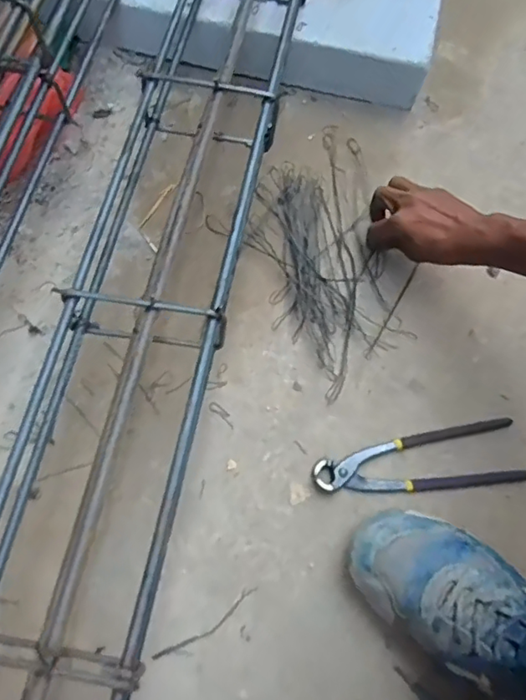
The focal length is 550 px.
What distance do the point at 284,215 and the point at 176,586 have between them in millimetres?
415

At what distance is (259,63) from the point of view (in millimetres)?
678

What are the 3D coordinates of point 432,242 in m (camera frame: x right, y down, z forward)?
(0.172, -0.110, 0.562)

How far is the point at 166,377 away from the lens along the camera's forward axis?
1.938 ft

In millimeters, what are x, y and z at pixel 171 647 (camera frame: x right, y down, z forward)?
(-83, 267, 507)

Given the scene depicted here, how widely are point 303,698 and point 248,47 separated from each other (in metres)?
0.703

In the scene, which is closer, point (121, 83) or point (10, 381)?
point (10, 381)

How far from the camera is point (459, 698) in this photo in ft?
1.596

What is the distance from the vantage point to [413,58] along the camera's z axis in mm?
662

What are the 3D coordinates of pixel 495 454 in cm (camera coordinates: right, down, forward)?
(24.0, 10.7, 58.6)

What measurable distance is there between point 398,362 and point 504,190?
0.274 meters

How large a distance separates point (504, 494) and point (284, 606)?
245 millimetres

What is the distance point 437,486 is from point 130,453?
31.2 cm

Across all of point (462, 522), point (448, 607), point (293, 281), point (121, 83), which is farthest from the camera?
point (121, 83)

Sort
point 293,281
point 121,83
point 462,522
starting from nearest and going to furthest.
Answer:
point 462,522, point 293,281, point 121,83

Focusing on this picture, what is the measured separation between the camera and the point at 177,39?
64.5 cm

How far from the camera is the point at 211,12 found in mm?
661

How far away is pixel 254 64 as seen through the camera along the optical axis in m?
0.680

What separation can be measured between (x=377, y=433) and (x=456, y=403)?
0.094 metres

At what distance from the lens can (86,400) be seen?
579mm

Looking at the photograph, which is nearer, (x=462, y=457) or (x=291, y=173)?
(x=462, y=457)

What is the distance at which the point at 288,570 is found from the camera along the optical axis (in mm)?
535

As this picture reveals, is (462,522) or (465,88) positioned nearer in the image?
(462,522)
